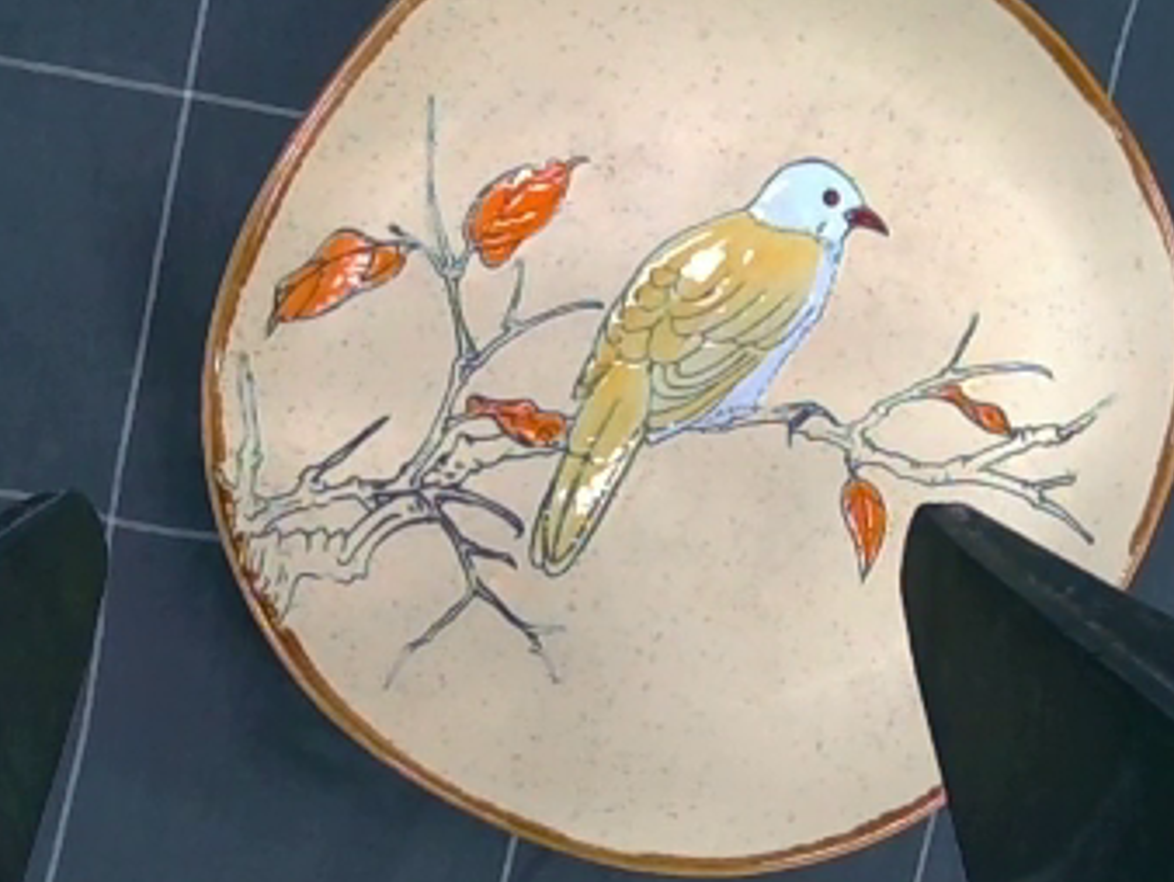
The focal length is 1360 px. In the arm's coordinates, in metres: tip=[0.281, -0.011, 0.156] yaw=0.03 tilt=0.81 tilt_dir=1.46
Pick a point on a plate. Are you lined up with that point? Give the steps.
Plate: pixel (689, 369)
Spot straight below the gripper: (434, 403)
Offset right in the picture: about 0.053 m
Offset up in the picture: about 0.007 m
Picture right, in the arm's axes = (cos(yaw), sin(yaw)) = (cos(0.03), sin(0.03)) = (1.000, 0.030)
Picture up, in the arm's axes = (-sin(yaw), cos(yaw)) = (-0.030, 1.000)
Move = offset right * picture right + offset up * picture up = 0.053 * (1.000, 0.030) + 0.007 * (-0.030, 1.000) = (0.053, 0.009) m
New position = tip + move = (0.281, -0.011) + (0.053, 0.009) = (0.334, -0.002) m
Distance to move = sqrt(0.053^2 + 0.009^2) = 0.054 m
Lined up (within 0.02 m)? 0.054 >= 0.02, so no
